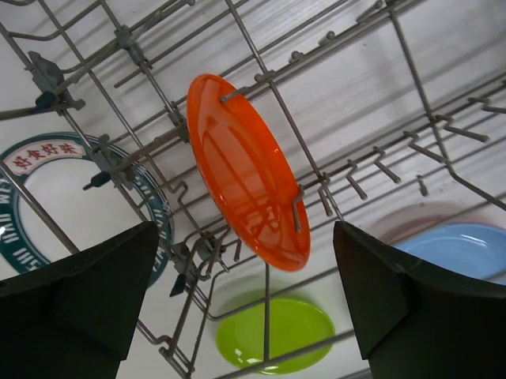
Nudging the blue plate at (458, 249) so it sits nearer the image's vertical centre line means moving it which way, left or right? Left
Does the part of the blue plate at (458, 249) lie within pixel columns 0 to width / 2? No
